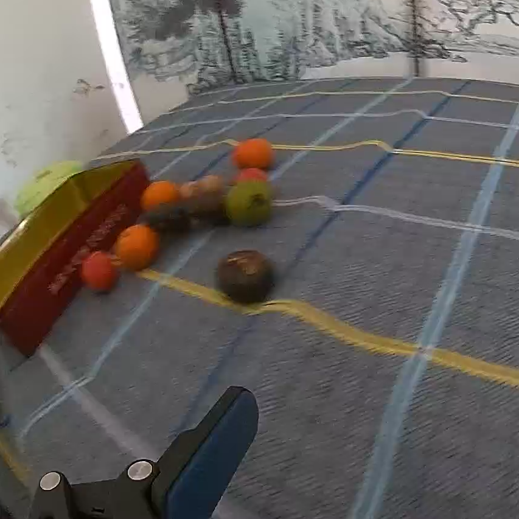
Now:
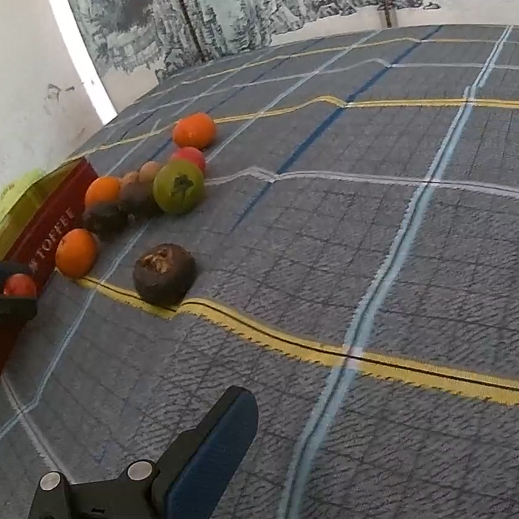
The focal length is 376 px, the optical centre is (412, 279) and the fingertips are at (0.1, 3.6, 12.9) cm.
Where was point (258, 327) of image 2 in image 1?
[349, 329]
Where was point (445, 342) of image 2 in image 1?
[493, 349]
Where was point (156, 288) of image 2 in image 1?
[241, 286]
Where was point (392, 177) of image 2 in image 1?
[442, 220]
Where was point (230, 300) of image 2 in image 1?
[316, 305]
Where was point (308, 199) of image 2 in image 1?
[373, 231]
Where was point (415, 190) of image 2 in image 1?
[462, 233]
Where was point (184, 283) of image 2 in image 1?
[265, 286]
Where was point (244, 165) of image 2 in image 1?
[308, 193]
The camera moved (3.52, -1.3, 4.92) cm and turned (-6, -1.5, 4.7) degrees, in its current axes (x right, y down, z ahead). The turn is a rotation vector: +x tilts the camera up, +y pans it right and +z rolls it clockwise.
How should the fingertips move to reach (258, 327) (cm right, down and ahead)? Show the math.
Same point in image 1: (349, 329)
Lens distortion: too large to triangulate
Depth ≈ 15.1 cm
Right of the camera ≈ -6.6 cm
Down from the camera ≈ 2.1 cm
From the fingertips = (right, down, depth) - fingertips = (-6.6, 2.1, 15.1) - (0.1, 3.6, 12.9) = (-6.7, -1.5, 2.2) cm
Between the fingers? no
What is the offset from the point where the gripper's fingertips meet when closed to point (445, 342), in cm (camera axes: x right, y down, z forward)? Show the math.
Same point in image 1: (493, 349)
Lens distortion: small
Without the rotation = (493, 349) rotated by (6, 1.5, -4.7) degrees = (506, 302)
Shift in x = 506 - 445 = 61 px
Pixels from centre = 506 - 412 = 94 px
Depth = (focal length · move right - pixels from centre · move ahead) / shift = (376 · 3.52 - 94 · 4.92) / 61 = (1323.52 - 462.48) / 61 = 861.04 / 61 = 14.1 cm
Right of the camera = (x - centre x) · depth / focal length = (445 - 412) · 14.1 / 376 = 1.2 cm
Down from the camera = (y - centre y) · depth / focal length = (342 - 279) · 14.1 / 376 = 2.4 cm
From the fingertips = (right, down, depth) - fingertips = (1.2, 2.4, 14.1) - (0.1, 3.6, 12.9) = (1.1, -1.2, 1.2) cm
Between the fingers? maybe
